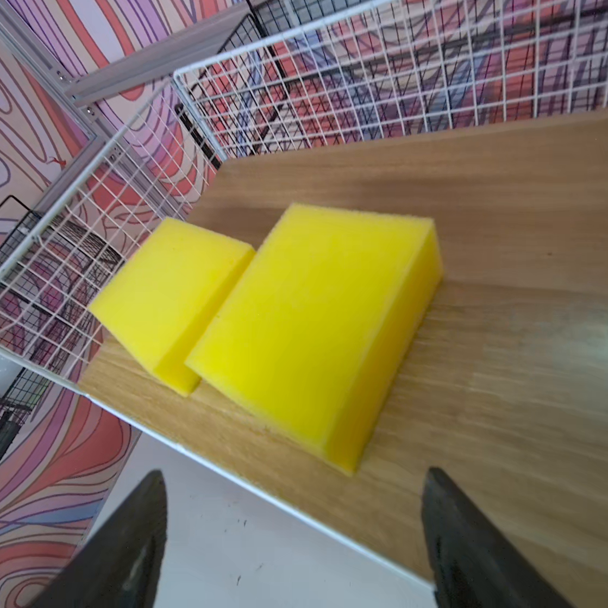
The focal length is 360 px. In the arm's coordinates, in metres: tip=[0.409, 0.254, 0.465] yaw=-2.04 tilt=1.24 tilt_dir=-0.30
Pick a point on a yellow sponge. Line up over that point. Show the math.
Yellow sponge: at (304, 344)
Spot straight below the gripper: (334, 519)
Gap right in the image ≈ 0.004 m
Gap up in the image ≈ 0.045 m
Image right, in the arm's axes = (cos(yaw), sin(yaw)) = (cos(-2.04), sin(-2.04)) = (-0.452, -0.892)
Image up, in the arm's axes = (-sin(yaw), cos(yaw)) = (0.892, -0.452)
Move = gap right × image right + gap up × image up = 0.004 × (-0.452, -0.892) + 0.045 × (0.892, -0.452) = (0.038, -0.024) m
Target = tip + move = (0.409, 0.254) + (0.038, -0.024) = (0.447, 0.230) m
Distance to move = √(0.038² + (-0.024)²) = 0.045 m
Lined up to begin with (within 0.02 m)? 0.045 ≥ 0.02, so no
